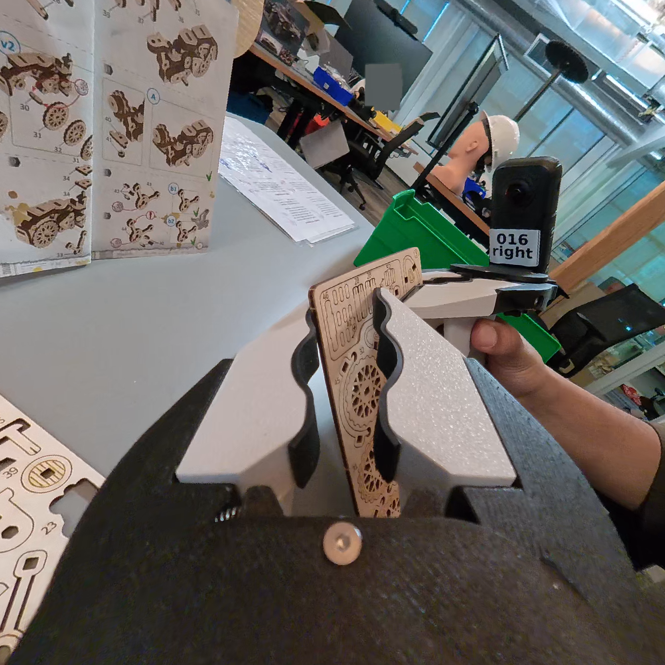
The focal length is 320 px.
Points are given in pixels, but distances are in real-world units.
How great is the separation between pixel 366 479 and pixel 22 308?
0.189 meters

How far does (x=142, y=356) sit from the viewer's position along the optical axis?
0.184m

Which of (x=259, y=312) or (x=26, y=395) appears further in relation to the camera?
(x=259, y=312)

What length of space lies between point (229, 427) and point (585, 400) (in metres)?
0.340

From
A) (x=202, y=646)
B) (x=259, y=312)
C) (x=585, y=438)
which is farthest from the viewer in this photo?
(x=585, y=438)

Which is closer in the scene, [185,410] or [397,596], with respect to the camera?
[397,596]

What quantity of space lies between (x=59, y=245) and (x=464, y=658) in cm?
23.5

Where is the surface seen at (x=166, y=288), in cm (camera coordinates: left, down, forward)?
(11.3, -3.1, 22.6)

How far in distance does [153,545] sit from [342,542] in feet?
0.103

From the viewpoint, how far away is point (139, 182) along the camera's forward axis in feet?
0.680

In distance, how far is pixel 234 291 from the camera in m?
0.266

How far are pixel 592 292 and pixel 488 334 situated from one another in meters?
4.346

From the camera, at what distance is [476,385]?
84mm

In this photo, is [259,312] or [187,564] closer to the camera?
[187,564]

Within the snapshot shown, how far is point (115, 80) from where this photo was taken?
0.565 ft

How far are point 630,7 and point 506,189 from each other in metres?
4.820

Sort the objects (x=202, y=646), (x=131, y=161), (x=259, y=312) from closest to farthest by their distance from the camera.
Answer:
1. (x=202, y=646)
2. (x=131, y=161)
3. (x=259, y=312)

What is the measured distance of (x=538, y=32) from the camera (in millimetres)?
4630

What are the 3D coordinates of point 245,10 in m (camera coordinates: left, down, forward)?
(0.065, -0.243, 0.239)

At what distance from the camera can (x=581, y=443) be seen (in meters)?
0.299

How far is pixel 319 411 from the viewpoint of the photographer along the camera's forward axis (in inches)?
9.13

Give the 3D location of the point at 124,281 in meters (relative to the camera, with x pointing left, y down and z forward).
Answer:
(0.132, -0.033, 0.210)

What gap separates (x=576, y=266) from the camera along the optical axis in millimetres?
2314
